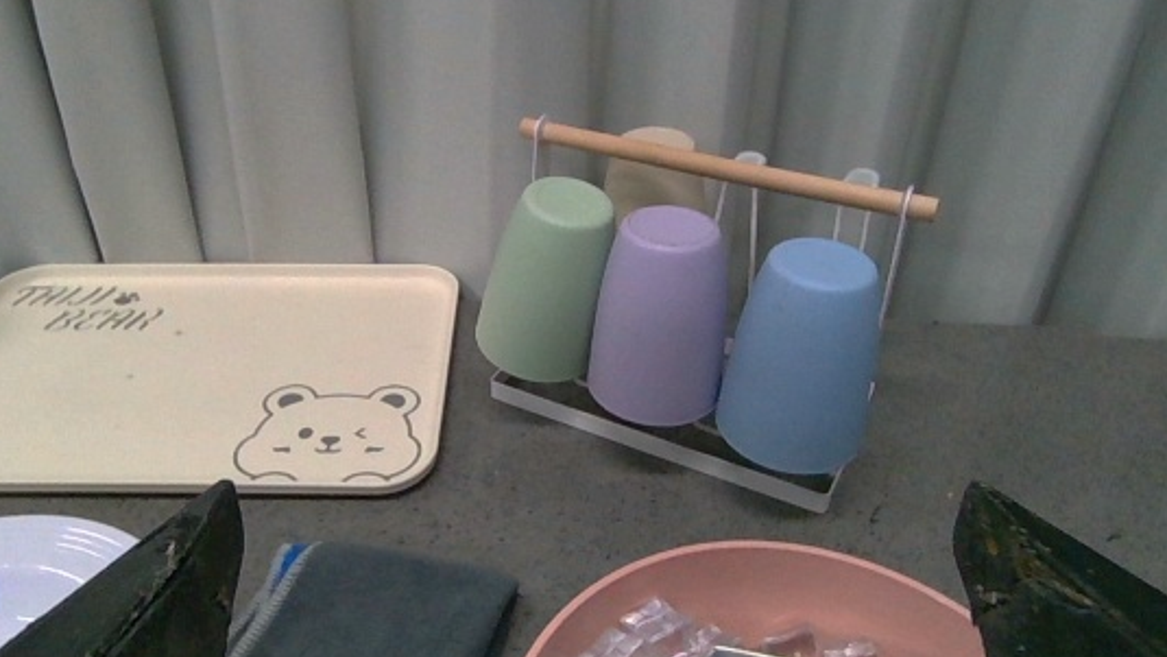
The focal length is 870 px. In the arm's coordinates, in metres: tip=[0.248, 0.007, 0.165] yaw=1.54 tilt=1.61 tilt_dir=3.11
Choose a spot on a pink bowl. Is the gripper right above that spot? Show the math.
Pink bowl: pixel (683, 594)
Going straight down, the gripper lands: below the picture
Offset right in the picture ~ 0.055 m
Offset up in the picture ~ 0.172 m
Picture right, in the arm's axes = (cos(yaw), sin(yaw)) = (cos(1.54), sin(1.54)) = (0.031, 1.000)
Picture up, in the arm's axes = (-sin(yaw), cos(yaw)) = (-1.000, 0.031)
Move = offset right * picture right + offset up * picture up = 0.055 * (0.031, 1.000) + 0.172 * (-1.000, 0.031) = (-0.170, 0.060) m
New position = tip + move = (0.248, 0.007) + (-0.170, 0.060) = (0.078, 0.067) m
Length of the move = sqrt((-0.170)**2 + 0.060**2) = 0.180 m
Lined up (within 0.02 m)? 0.180 >= 0.02, so no
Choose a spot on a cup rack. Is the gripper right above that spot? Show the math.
Cup rack: pixel (771, 177)
Going straight down, the gripper lands: below the picture
Offset right in the picture ~ 0.138 m
Offset up in the picture ~ 0.398 m
Picture right, in the arm's axes = (cos(yaw), sin(yaw)) = (cos(1.54), sin(1.54)) = (0.031, 1.000)
Picture up, in the arm's axes = (-sin(yaw), cos(yaw)) = (-1.000, 0.031)
Move = offset right * picture right + offset up * picture up = 0.138 * (0.031, 1.000) + 0.398 * (-1.000, 0.031) = (-0.394, 0.150) m
New position = tip + move = (0.248, 0.007) + (-0.394, 0.150) = (-0.146, 0.157) m
Length of the move = sqrt((-0.394)**2 + 0.150**2) = 0.422 m
Lined up (within 0.02 m)? 0.422 >= 0.02, so no
